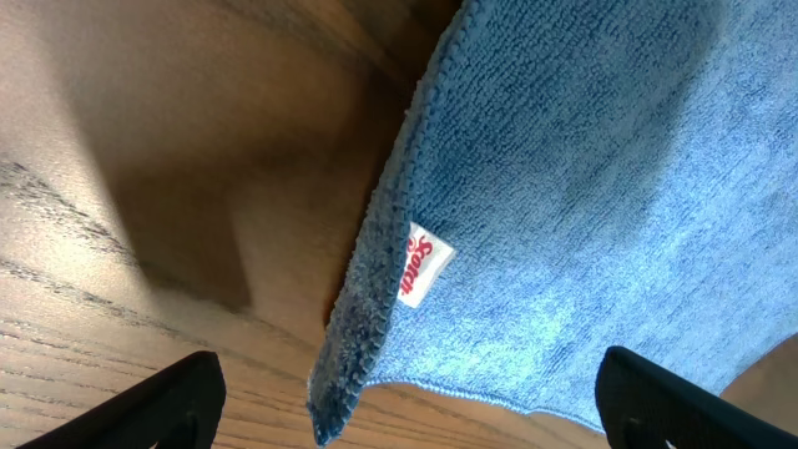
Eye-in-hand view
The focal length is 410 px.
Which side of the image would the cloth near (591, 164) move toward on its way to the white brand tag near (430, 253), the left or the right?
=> left
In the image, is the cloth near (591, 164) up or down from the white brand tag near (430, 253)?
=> up
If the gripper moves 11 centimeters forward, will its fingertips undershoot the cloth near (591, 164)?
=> no
